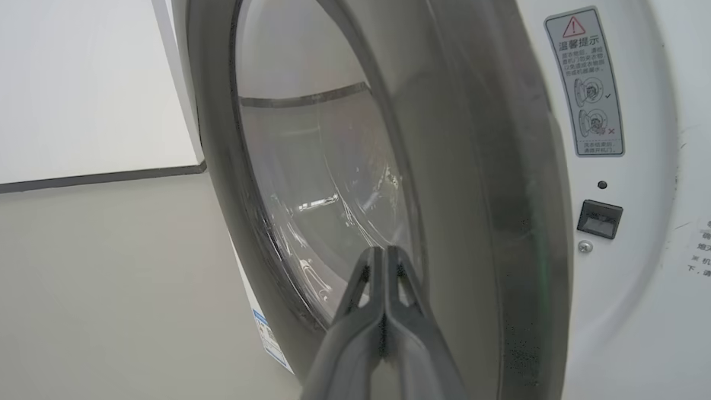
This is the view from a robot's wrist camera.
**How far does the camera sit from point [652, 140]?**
It's 189 mm away.

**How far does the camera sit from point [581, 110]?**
It's 210 mm away.

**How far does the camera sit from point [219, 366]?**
It's 711 mm away.

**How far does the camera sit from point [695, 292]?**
It's 187 mm away.

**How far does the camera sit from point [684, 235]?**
It's 186 mm away.

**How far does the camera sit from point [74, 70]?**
It's 1259 mm away.

